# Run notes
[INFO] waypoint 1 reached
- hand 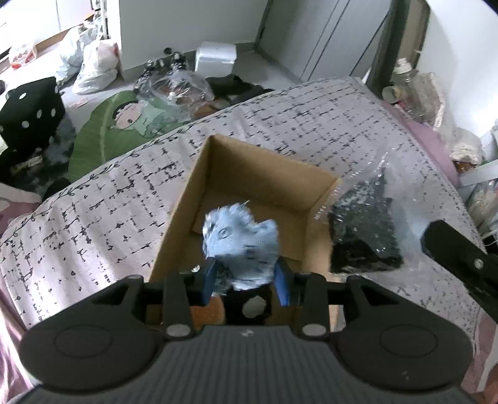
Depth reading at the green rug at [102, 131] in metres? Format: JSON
{"answer_m": 0.821}
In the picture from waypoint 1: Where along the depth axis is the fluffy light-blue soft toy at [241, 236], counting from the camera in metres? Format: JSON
{"answer_m": 0.138}
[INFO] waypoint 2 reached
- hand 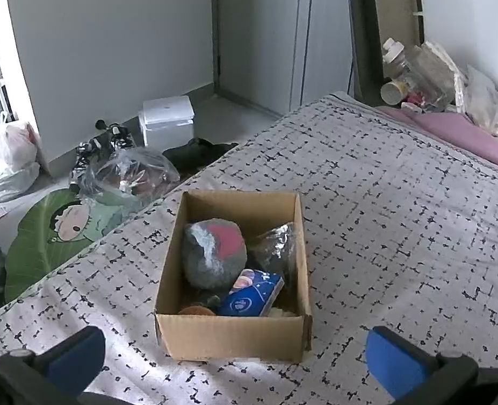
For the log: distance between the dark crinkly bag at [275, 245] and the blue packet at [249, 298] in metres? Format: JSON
{"answer_m": 0.088}
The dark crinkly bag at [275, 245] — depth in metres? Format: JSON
{"answer_m": 0.493}
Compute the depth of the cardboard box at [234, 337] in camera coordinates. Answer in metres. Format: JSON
{"answer_m": 0.383}
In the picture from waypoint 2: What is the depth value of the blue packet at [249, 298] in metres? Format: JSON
{"answer_m": 0.428}
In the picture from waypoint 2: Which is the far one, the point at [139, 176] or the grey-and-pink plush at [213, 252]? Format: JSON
{"answer": "point at [139, 176]"}
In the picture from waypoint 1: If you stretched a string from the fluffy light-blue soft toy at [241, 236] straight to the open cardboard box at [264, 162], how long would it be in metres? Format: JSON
{"answer_m": 0.132}
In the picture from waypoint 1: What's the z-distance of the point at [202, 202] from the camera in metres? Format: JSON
{"answer_m": 0.292}
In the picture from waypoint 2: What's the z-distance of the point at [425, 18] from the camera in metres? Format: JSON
{"answer_m": 1.113}
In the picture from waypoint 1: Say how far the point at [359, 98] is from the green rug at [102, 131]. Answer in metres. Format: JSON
{"answer_m": 0.960}
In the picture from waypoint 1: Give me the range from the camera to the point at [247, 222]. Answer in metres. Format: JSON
{"answer_m": 0.144}
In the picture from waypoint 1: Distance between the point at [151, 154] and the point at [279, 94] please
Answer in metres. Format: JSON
{"answer_m": 0.276}
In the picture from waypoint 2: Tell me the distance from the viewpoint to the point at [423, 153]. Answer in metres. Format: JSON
{"answer_m": 0.746}
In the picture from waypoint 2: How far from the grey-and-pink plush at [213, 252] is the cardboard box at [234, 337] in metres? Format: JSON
{"answer_m": 0.101}
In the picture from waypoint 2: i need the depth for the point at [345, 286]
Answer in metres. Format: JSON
{"answer_m": 0.514}
